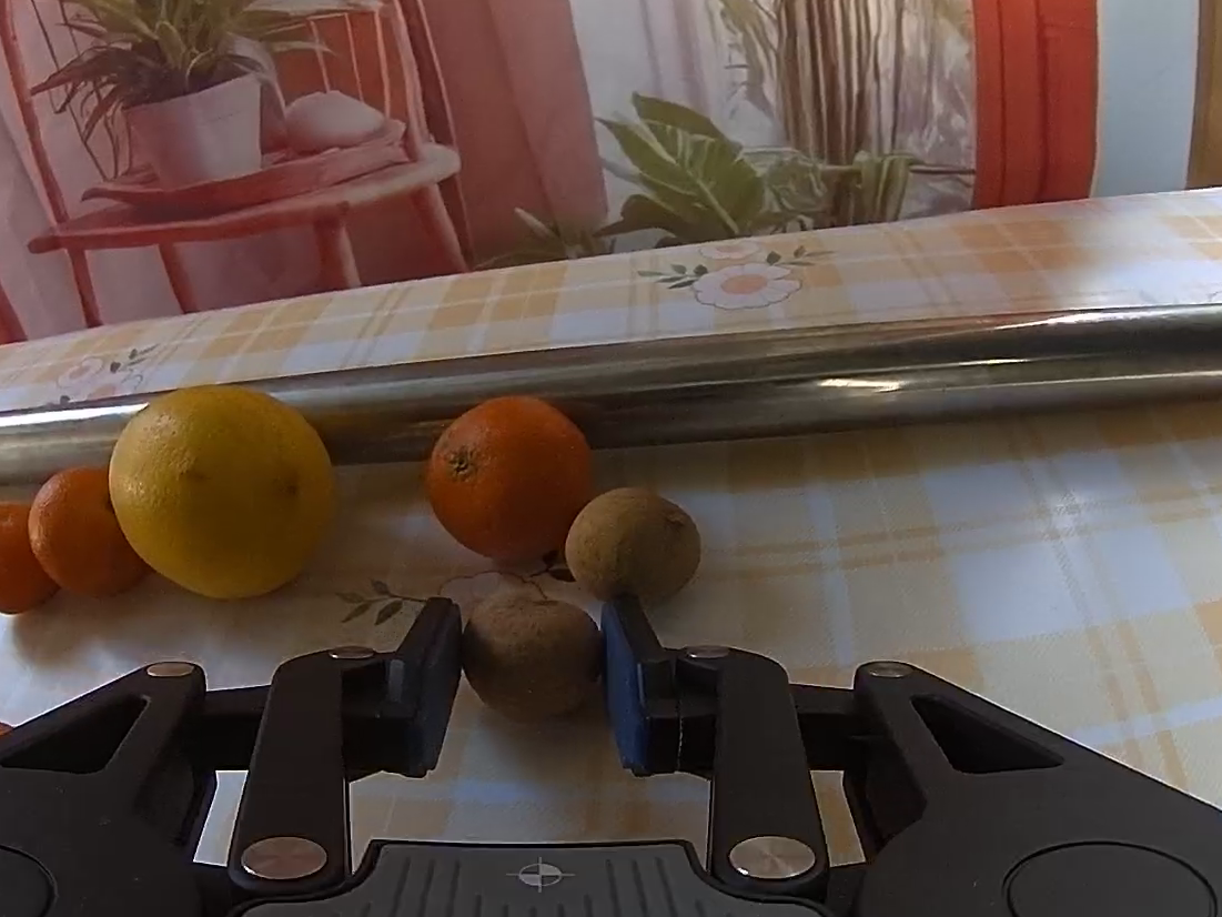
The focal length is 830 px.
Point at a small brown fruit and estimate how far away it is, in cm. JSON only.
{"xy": [633, 544], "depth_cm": 16.8}
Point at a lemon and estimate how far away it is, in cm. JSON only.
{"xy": [220, 479], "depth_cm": 18.0}
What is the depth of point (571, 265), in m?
0.341
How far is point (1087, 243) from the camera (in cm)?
27.3
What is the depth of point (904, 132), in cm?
52.5
